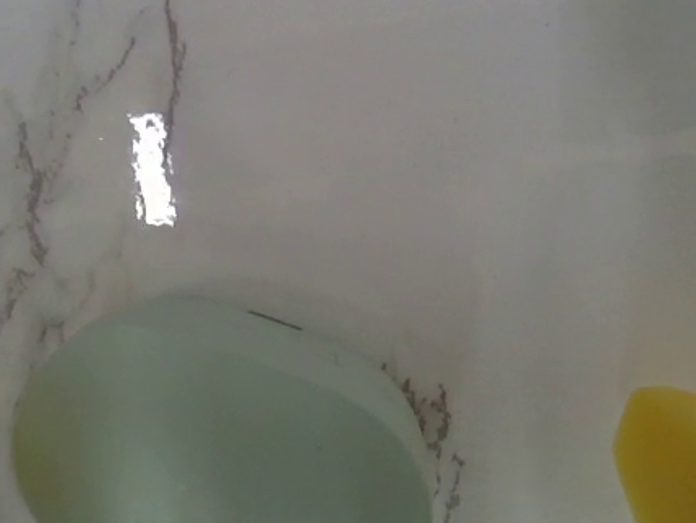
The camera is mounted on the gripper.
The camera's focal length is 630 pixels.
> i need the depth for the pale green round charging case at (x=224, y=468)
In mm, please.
83 mm
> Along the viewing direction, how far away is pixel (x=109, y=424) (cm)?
8.3 cm
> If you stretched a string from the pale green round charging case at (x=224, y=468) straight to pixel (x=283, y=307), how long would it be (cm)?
2.9 cm
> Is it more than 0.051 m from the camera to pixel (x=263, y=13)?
Yes
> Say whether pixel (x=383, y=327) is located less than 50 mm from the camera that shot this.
No
